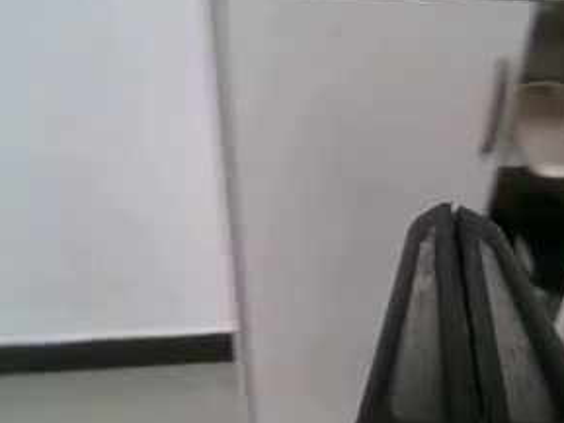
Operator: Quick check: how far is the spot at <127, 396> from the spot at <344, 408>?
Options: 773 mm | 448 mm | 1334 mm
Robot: 448 mm
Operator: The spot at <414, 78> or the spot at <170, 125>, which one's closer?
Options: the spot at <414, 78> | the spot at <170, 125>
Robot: the spot at <414, 78>
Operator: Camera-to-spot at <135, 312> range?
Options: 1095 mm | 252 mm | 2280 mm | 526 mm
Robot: 1095 mm
